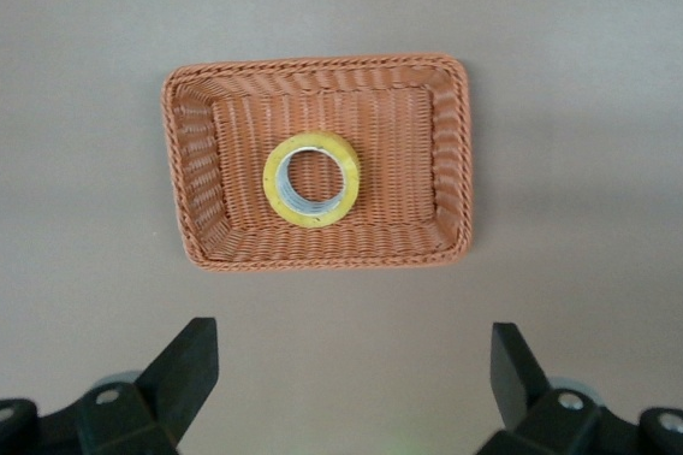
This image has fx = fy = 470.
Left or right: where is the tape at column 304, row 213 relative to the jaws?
left
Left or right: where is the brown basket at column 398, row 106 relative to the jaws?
right
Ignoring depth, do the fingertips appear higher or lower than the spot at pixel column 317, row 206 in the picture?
lower
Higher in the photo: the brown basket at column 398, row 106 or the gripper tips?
the brown basket at column 398, row 106
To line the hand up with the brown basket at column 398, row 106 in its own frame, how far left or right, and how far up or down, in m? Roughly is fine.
right 0.03 and up 0.11
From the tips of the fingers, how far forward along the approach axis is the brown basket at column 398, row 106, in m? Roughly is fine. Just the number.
0.42
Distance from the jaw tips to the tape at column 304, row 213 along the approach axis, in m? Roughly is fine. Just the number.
0.39
